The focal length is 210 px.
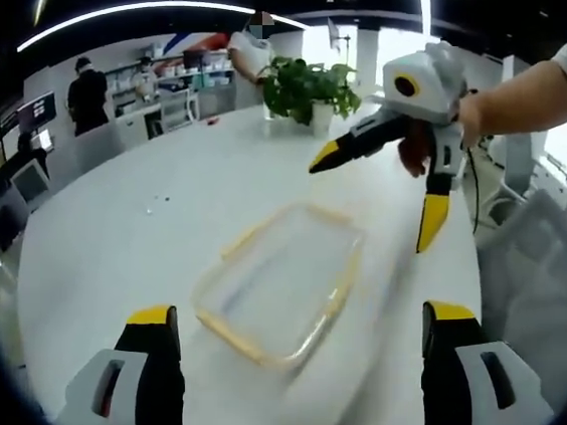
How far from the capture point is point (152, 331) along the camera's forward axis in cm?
6.9

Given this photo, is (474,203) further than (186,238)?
Yes

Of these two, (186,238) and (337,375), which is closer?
(337,375)

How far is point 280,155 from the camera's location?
1.883 ft

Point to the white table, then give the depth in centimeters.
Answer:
[125, 217], 35.8 centimeters

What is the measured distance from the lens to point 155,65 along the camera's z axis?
10.338 feet

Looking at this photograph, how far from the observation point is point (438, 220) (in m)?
0.139

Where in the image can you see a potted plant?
[311, 91]

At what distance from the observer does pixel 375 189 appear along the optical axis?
427mm

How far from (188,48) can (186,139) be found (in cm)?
506.6

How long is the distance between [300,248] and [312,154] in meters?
0.358

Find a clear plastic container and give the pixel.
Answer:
(280,287)

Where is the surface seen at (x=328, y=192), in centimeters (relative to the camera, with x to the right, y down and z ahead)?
(8.9, -4.0, 41.8)

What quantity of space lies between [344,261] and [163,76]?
202.73 inches

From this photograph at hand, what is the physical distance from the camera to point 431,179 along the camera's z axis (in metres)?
0.149

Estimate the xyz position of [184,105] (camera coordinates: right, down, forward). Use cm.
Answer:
(-137.3, -141.9, 240.8)

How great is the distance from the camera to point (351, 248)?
0.969 ft

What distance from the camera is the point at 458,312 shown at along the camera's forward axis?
6.8 cm

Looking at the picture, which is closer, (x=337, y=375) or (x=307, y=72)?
(x=337, y=375)

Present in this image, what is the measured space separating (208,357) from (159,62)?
526.2cm
